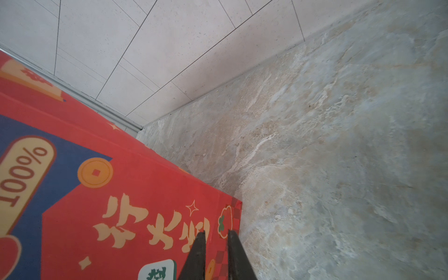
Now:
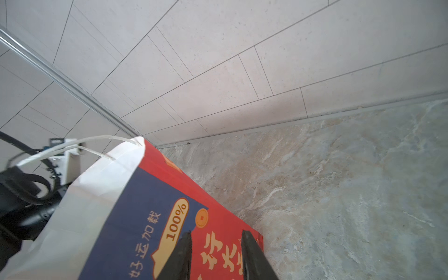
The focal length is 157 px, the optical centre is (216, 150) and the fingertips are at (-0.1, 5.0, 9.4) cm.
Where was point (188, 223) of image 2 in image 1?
[59, 180]
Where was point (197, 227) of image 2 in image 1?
[85, 187]
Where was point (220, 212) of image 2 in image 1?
[145, 168]
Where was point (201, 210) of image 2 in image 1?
[92, 160]
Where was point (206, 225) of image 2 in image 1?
[107, 184]
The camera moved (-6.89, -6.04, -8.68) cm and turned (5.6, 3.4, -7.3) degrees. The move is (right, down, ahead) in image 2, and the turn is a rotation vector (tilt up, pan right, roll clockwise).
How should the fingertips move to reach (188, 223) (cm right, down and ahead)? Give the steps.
In image 1: (59, 180)
Lens distortion: small
Corrected for the turn = (59, 180) rotated by (-5.6, -3.4, 7.3) degrees = (32, 176)
Shift in x = 32 - 188 = -156 px
Pixels from centre = 32 - 216 = -184 px
Depth = (focal length * move right - pixels from centre * move ahead) / shift = (157 * (-6.89) - (-184) * (-8.68)) / (-156) = (-1081.73 - 1597.12) / (-156) = -2678.85 / (-156) = 17.2 cm
Right of the camera ≈ -3.0 cm
Down from the camera ≈ 7.5 cm
From the fingertips = (right, down, depth) - fingertips = (-3.0, 7.5, 17.2) - (-0.1, 5.0, 9.4) = (-2.9, 2.5, 7.8) cm
Between the fingers? no
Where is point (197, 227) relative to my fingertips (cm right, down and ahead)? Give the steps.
In image 1: (85, 187)
Lens distortion: small
Corrected for the turn = (85, 187) rotated by (-5.6, -3.4, 7.3) degrees = (60, 187)
Shift in x = 60 - 197 = -137 px
Pixels from centre = 60 - 216 = -156 px
Depth = (focal length * move right - pixels from centre * move ahead) / shift = (157 * (-6.89) - (-156) * (-8.68)) / (-137) = (-1081.73 - 1354.08) / (-137) = -2435.81 / (-137) = 17.8 cm
Right of the camera ≈ -2.1 cm
Down from the camera ≈ 8.1 cm
From the fingertips = (right, down, depth) - fingertips = (-2.1, 8.1, 17.8) - (-0.1, 5.0, 9.4) = (-2.0, 3.1, 8.4) cm
Between the fingers? no
